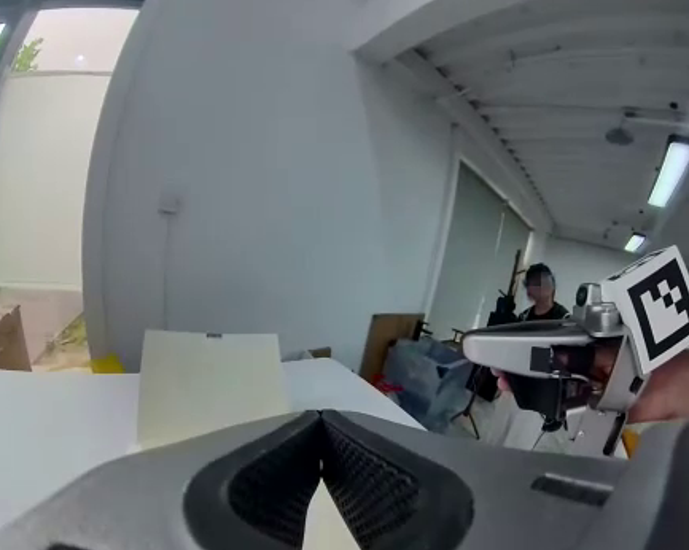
Find the distance between the spot at pixel (506, 189) and the camera.
It's 2.88 m away.
how far between the spot at pixel (285, 189) and the folder located at (209, 382)
The distance is about 1.00 m.
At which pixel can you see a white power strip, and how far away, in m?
This photo doesn't show any white power strip.
Is the camera more than 0.9 m away from the spot at pixel (463, 363)?
yep
